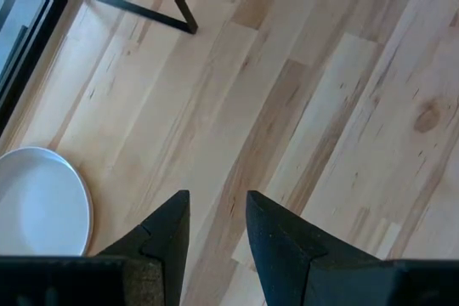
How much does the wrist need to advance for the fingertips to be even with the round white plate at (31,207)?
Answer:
~0.224 meters.
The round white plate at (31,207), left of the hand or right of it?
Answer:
Left.
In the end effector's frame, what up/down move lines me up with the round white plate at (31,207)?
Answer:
Down by 0.136 meters.
